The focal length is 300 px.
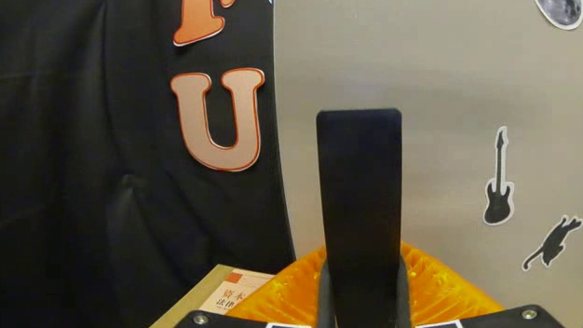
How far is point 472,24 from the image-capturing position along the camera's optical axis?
127 millimetres

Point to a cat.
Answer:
(552,240)

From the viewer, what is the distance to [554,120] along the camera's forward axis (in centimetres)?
13.1

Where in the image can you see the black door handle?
[359, 219]

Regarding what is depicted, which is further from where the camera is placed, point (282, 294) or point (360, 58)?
point (360, 58)

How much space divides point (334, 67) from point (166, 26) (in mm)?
777

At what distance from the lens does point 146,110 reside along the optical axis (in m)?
0.804

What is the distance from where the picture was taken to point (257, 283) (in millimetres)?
578

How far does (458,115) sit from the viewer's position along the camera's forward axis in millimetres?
145

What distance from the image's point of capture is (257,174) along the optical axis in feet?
2.410

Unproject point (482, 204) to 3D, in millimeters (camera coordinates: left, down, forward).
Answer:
(-113, 33, 158)

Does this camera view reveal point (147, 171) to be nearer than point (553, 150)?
No

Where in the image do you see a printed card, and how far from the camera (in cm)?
[236,292], 55.0 cm

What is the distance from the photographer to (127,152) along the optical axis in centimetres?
81.5

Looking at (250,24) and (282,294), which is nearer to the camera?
(282,294)

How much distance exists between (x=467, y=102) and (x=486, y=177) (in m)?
0.053

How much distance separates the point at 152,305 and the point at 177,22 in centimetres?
97.8

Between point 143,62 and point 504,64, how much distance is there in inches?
34.76

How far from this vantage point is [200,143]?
2.500 feet

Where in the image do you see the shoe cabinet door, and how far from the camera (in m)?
[470, 79], 0.137 m

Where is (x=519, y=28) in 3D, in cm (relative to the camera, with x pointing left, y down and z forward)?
(-12.5, -8.5, 11.9)

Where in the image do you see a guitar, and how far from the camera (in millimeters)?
[498,178], 151 millimeters
